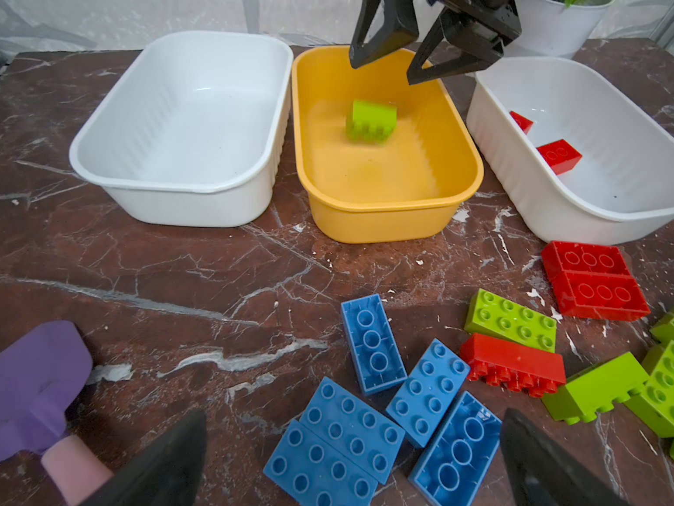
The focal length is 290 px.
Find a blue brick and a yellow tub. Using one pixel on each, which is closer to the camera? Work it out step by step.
Blue brick: pixel (419, 404), depth ≈ 20.2 cm
Yellow tub: pixel (387, 191), depth ≈ 32.3 cm
Depths: 20.2 < 32.3
Answer: blue brick
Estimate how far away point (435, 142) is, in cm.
33.6
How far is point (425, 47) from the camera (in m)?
0.280
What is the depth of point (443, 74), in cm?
27.4
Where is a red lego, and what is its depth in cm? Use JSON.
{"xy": [509, 364], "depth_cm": 20.8}
